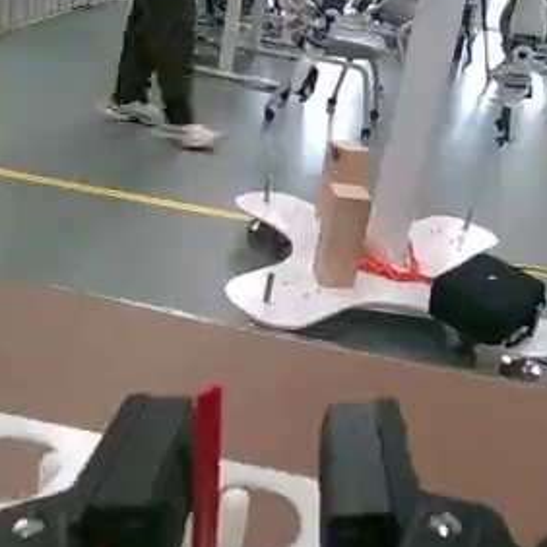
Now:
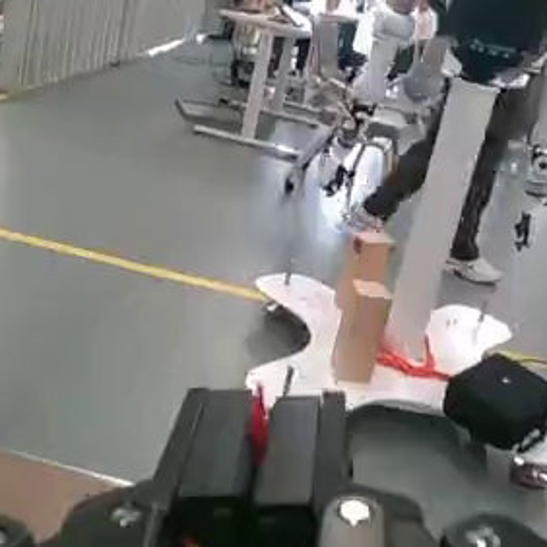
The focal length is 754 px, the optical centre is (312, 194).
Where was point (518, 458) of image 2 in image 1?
[507, 356]
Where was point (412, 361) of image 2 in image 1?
[396, 267]
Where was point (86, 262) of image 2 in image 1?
[60, 191]
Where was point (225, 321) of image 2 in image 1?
[208, 241]
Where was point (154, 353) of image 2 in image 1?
[132, 273]
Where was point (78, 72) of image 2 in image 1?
[48, 16]
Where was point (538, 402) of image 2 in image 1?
[525, 297]
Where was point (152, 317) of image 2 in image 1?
[129, 239]
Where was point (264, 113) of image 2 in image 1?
[242, 48]
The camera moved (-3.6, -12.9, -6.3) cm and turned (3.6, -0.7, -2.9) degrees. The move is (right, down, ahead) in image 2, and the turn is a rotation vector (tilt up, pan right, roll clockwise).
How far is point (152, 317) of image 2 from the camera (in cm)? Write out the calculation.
In image 1: (129, 239)
Lens distortion: small
Corrected for the turn = (129, 239) rotated by (-3.6, 0.7, 2.9) degrees = (135, 277)
Shift in y = 277 - 317 = -40 px
Pixels from centre = 277 - 194 = 83 px
Depth = (focal length * move down - pixels from centre * move ahead) / shift = (754 * (-12.9) - 83 * (-6.3)) / (-40) = (-9726.6 - (-522.9)) / (-40) = -9203.7 / (-40) = 230.1 cm
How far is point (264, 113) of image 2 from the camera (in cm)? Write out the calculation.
In image 1: (242, 48)
Lens distortion: small
Corrected for the turn = (242, 48) rotated by (-3.6, 0.7, 2.9) degrees = (258, 94)
Shift in y = 94 - 113 = -19 px
Pixels from centre = 94 - 194 = -100 px
Depth = (focal length * move down - pixels from centre * move ahead) / shift = (754 * (-12.9) - (-100) * (-6.3)) / (-19) = (-9726.6 - 630) / (-19) = -10356.6 / (-19) = 545.1 cm
